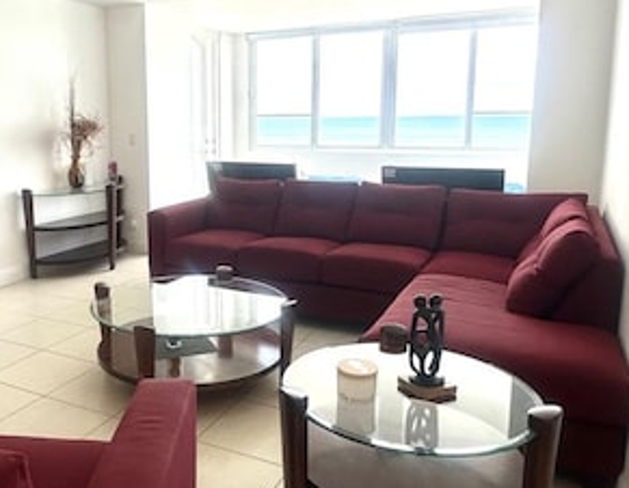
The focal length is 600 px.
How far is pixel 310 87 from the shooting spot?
7.98m

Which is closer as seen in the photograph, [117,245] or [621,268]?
[621,268]

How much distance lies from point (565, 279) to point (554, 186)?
2147mm

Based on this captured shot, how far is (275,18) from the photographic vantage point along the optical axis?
681 cm

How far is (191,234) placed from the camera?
440 cm

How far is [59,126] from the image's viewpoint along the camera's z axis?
503cm

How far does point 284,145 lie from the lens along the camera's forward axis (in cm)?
822

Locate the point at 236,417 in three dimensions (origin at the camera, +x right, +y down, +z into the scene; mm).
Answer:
(-373, 799, 2758)

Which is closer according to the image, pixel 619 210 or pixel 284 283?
pixel 619 210

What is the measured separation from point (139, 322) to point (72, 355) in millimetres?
693

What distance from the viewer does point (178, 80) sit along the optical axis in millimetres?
6037

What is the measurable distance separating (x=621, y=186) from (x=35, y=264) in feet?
13.7

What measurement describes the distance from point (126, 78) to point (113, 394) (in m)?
3.59

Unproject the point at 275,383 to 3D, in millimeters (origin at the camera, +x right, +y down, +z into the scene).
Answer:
(-222, 724, 3147)

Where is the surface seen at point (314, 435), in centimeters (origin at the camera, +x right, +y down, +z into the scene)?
(-1, 64, 206)

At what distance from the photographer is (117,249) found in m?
5.59

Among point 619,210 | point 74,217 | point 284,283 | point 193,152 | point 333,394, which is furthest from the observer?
point 193,152

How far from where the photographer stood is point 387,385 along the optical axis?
6.53 ft

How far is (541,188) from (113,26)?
394cm

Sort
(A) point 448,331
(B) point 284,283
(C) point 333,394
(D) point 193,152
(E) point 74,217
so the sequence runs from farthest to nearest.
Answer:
(D) point 193,152 > (E) point 74,217 > (B) point 284,283 > (A) point 448,331 > (C) point 333,394

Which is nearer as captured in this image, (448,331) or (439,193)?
(448,331)

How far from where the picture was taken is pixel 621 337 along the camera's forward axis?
2.64 metres

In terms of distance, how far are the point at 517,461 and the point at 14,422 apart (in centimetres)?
204
